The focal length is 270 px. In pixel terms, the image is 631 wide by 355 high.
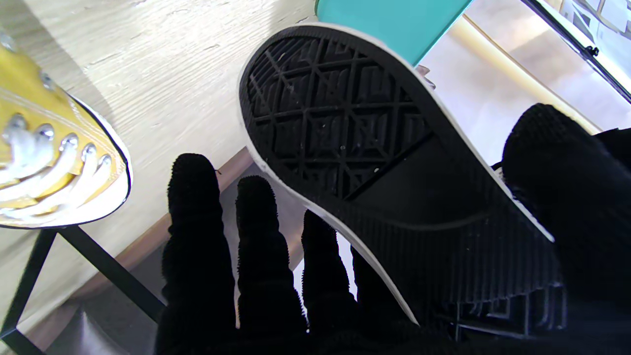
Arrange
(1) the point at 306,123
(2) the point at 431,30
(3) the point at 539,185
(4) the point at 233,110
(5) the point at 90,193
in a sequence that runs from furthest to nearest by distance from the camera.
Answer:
1. (4) the point at 233,110
2. (2) the point at 431,30
3. (5) the point at 90,193
4. (1) the point at 306,123
5. (3) the point at 539,185

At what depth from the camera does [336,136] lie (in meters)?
0.08

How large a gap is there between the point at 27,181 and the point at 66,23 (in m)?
0.09

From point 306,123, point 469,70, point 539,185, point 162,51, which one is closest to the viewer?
point 539,185

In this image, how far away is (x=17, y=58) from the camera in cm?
9.5

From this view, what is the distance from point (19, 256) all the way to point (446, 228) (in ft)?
1.14

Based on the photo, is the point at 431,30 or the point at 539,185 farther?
the point at 431,30

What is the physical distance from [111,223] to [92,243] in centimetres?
9.8

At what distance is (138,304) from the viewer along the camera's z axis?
236mm

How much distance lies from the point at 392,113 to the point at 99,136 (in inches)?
6.59

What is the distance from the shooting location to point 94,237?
1.024 ft

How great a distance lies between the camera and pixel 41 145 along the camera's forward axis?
11.3 cm

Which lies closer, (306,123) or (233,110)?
(306,123)

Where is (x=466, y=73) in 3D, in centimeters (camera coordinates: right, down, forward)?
(36.1, -25.4, 67.4)

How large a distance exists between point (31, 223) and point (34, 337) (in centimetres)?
36.0

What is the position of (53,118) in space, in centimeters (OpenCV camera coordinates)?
(-11.6, -2.5, 11.4)

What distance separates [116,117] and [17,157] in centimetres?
12.5

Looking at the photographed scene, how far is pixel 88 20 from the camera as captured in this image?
148mm

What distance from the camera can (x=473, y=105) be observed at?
2.124 feet

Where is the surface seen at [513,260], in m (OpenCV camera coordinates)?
(0.047, 0.021, 0.065)

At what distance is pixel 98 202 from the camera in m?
0.18

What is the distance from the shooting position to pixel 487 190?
0.220 ft

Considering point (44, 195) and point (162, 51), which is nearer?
point (44, 195)
